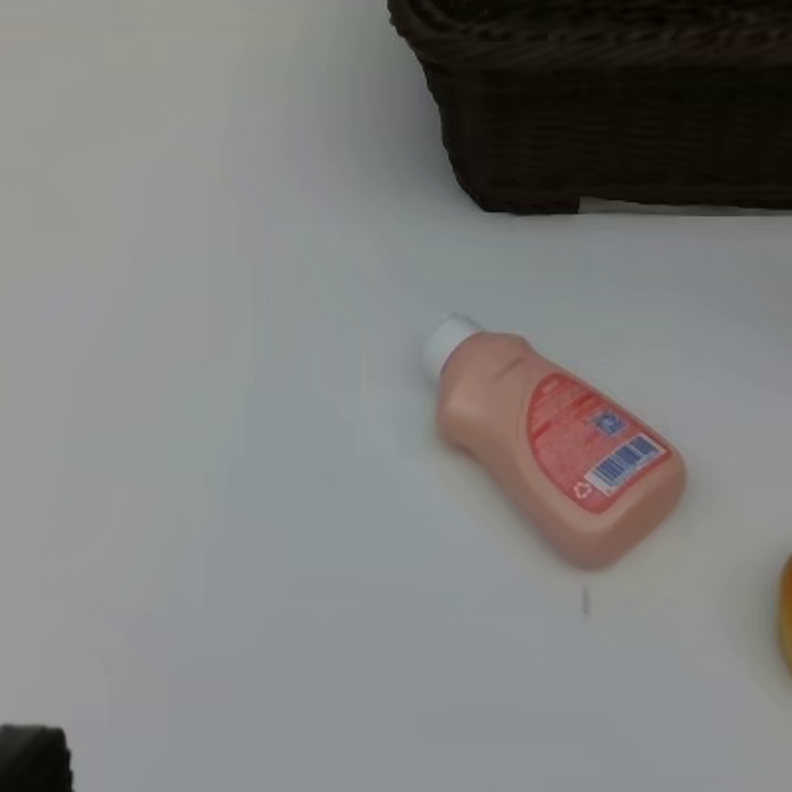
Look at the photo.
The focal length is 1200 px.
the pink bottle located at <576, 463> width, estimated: 0.048 metres
